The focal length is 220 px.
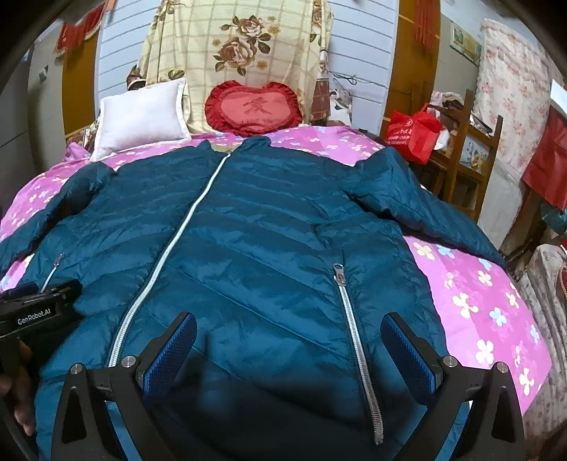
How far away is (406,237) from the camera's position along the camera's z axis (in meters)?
0.305

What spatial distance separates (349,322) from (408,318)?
0.180ft

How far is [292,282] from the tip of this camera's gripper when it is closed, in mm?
59

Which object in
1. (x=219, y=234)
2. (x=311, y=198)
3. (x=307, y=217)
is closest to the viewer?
(x=219, y=234)

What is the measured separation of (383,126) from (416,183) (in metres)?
1.023

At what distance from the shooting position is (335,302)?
17.9cm

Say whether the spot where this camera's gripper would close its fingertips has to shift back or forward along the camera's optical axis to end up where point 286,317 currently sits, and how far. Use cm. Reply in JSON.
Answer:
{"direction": "forward", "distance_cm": 2.9}

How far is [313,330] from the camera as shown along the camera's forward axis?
0.153m

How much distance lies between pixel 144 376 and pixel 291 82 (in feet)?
3.892

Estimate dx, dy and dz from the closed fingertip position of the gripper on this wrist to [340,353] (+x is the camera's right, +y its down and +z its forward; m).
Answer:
(0.039, 0.038, 0.013)

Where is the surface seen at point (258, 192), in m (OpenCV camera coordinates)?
(-0.039, -0.087, 0.320)

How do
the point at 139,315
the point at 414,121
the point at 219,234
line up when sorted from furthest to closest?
the point at 414,121 > the point at 219,234 > the point at 139,315

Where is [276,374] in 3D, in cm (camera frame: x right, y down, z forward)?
(-0.5, 7.9, 12.4)

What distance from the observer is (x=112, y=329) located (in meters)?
0.121

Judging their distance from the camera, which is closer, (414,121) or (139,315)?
(139,315)

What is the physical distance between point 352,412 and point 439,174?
1.126 metres

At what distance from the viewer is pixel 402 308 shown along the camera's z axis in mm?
170

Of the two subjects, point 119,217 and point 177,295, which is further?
point 119,217

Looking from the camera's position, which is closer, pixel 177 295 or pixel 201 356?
pixel 201 356

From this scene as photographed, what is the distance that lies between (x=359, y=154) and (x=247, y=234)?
21.30 inches

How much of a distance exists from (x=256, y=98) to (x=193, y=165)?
2.297 ft

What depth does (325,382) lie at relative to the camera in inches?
4.81

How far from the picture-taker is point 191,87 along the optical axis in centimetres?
74.0

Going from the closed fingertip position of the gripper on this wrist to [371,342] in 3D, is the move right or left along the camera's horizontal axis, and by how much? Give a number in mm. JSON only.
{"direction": "right", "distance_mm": 66}

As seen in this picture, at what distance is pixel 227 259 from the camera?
0.636 feet

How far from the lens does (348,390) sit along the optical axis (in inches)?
4.69

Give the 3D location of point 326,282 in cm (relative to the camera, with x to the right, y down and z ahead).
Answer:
(3.8, 2.9, 19.5)
